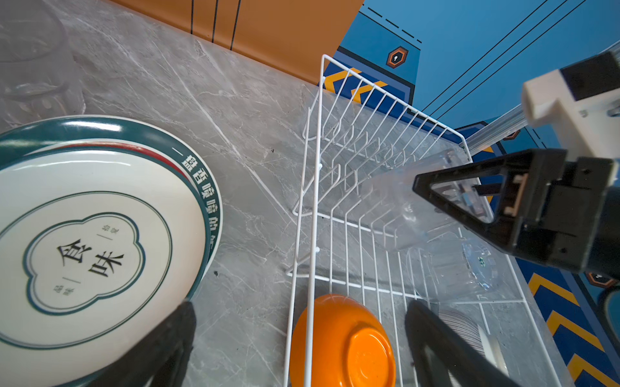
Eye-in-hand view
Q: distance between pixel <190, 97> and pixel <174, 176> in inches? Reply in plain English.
Just about 6.3 inches.
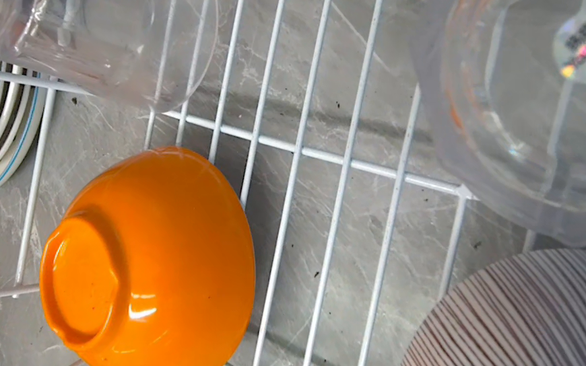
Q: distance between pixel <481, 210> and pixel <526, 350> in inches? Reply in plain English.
Just about 3.1 inches.
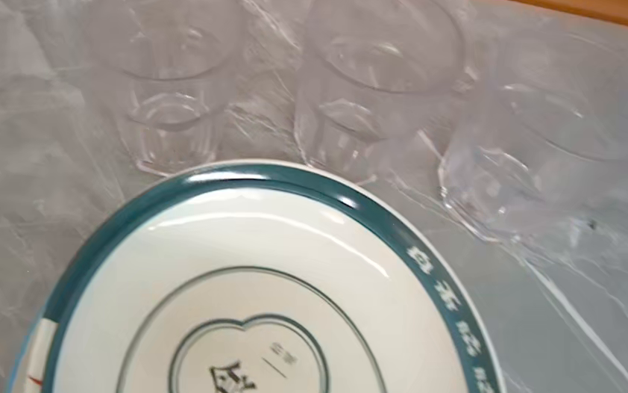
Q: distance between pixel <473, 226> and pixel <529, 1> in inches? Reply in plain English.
Just about 10.5 inches.
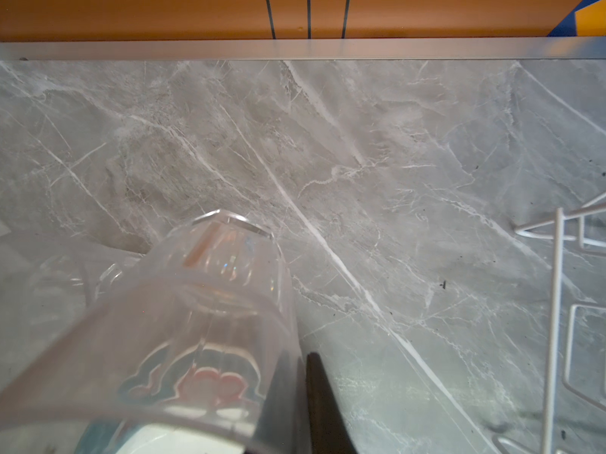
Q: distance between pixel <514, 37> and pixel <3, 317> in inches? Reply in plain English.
Just about 21.4 inches.
